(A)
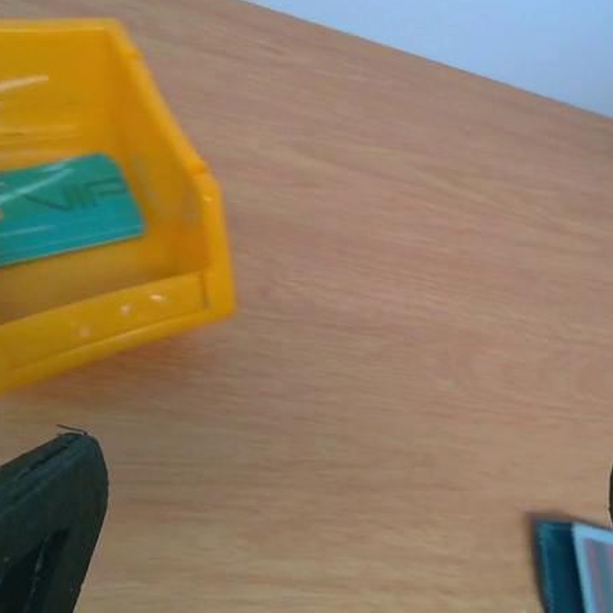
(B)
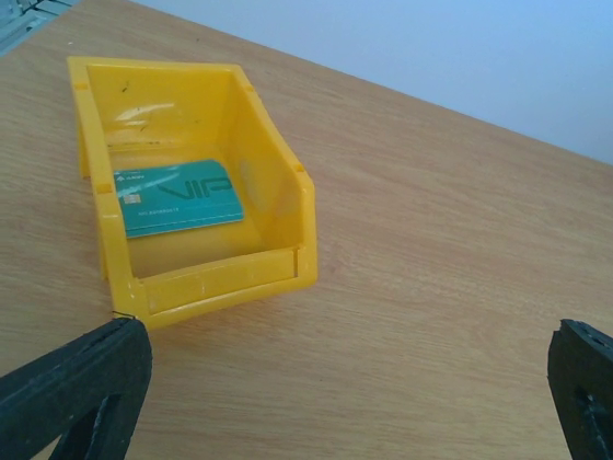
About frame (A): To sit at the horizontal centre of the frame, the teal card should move right.
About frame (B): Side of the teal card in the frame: left.
